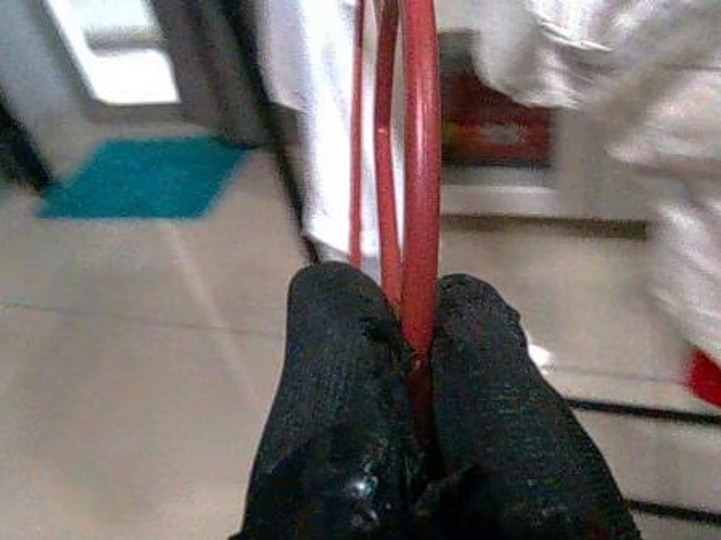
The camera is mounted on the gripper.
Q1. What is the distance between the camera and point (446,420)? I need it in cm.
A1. 6.8 cm

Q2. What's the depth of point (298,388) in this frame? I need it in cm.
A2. 6.8 cm

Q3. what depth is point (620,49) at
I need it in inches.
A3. 16.2 in

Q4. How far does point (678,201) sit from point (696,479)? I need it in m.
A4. 0.479 m

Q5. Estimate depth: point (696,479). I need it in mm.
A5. 852 mm

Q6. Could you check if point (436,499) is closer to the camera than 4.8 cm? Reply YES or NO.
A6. NO

